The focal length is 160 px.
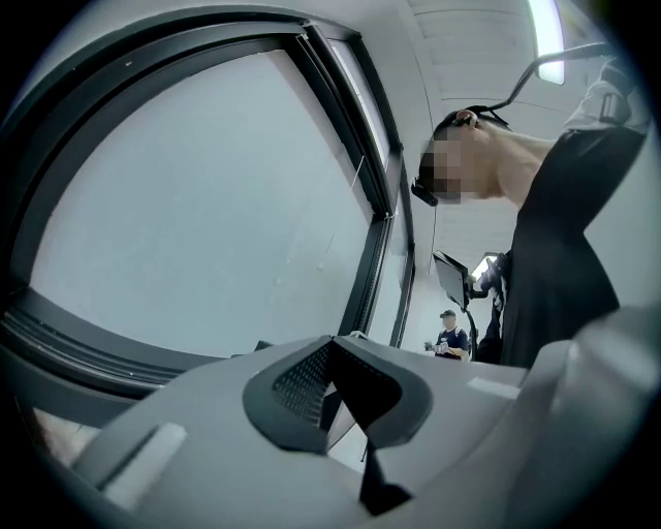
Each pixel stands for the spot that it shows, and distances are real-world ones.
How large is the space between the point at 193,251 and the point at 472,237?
9.777 ft

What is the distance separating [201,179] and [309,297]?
1.273 feet

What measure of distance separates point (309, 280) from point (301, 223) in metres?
0.166

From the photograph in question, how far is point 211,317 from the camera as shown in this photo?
238 millimetres

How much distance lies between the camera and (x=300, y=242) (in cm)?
41.0

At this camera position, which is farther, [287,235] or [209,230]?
[287,235]

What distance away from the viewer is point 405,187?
1.567m

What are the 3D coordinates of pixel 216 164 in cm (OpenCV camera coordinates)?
(-20.2, -17.7, 20.9)

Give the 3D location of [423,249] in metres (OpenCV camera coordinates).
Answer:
(1.688, -0.286, 2.599)

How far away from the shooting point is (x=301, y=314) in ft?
1.446

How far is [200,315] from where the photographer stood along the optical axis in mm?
221

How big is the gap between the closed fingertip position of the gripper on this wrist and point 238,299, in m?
0.263

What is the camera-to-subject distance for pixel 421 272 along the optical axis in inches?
121.78

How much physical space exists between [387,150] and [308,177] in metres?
1.162

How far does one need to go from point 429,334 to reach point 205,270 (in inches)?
129.41

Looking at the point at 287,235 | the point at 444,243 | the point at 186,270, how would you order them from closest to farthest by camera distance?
the point at 186,270, the point at 287,235, the point at 444,243

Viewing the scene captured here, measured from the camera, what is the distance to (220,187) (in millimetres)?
226

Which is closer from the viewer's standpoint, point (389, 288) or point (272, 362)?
point (272, 362)

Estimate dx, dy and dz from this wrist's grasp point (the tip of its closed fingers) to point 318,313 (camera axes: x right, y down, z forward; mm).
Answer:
(-51, 108, 394)

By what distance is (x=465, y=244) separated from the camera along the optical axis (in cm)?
211.1

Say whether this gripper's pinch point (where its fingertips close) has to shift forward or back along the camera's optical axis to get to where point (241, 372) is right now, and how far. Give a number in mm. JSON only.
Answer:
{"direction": "back", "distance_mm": 54}

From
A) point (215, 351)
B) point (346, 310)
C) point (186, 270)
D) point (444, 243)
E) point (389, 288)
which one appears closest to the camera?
point (186, 270)

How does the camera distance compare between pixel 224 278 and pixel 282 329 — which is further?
pixel 282 329

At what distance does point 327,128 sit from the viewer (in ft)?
1.402

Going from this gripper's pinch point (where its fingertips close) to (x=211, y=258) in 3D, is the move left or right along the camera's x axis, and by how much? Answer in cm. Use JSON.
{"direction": "left", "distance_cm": 21.8}

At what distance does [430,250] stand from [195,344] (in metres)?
3.135

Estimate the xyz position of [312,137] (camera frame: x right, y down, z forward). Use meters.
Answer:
(-0.057, -0.378, 0.386)
